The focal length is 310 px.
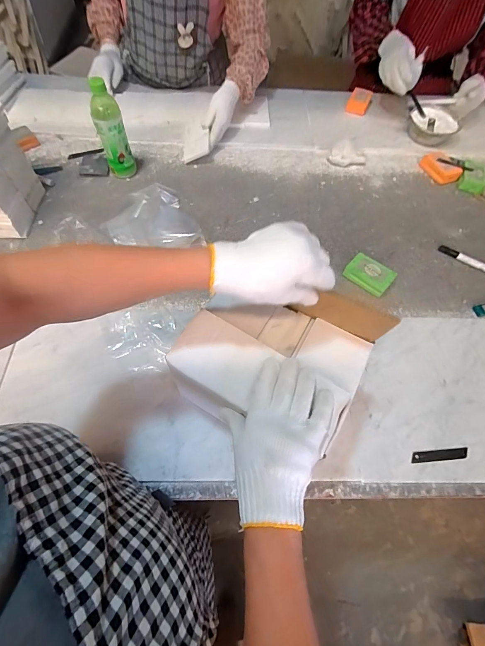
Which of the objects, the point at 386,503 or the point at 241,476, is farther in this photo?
the point at 386,503

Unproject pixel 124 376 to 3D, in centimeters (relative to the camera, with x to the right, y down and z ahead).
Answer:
(-21.3, 9.6, 53.8)

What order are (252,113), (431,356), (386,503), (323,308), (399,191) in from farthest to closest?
(386,503) > (252,113) > (399,191) > (431,356) > (323,308)

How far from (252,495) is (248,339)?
17.4cm

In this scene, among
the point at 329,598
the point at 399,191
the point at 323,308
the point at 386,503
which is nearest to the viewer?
the point at 323,308

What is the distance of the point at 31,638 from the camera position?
0.138 metres

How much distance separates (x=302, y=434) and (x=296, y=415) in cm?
2.0

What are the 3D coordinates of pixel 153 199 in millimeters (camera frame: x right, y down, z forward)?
(-217, -299, 741)

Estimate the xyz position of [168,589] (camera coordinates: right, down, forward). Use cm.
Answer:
(-5.0, 17.9, 20.0)

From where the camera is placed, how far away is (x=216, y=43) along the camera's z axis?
0.944 metres

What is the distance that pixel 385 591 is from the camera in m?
1.064

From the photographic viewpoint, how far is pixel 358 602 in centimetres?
104.4

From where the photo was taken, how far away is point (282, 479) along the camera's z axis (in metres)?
0.300

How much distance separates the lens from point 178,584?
0.209 metres

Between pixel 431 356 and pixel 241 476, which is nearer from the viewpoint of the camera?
pixel 241 476

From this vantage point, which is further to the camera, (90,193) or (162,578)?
(90,193)

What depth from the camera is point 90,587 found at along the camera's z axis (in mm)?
168

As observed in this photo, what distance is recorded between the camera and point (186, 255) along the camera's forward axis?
0.303 metres

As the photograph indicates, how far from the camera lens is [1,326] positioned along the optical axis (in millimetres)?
278

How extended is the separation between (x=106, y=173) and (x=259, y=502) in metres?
0.850

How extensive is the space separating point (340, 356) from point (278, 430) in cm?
13.2

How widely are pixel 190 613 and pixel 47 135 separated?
1095mm

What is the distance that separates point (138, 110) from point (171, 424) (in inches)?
36.73
